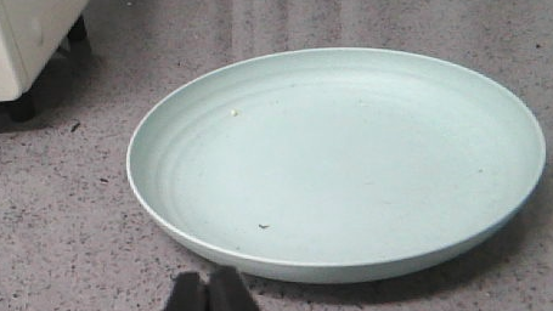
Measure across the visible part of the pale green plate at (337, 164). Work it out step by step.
Physical size ≈ 18.7 cm
Opposite edges: (128, 165), (542, 165)
Apparent size = 542 - 128 = 414 px
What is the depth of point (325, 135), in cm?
33.9
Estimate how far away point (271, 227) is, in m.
0.28
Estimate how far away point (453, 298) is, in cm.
23.4
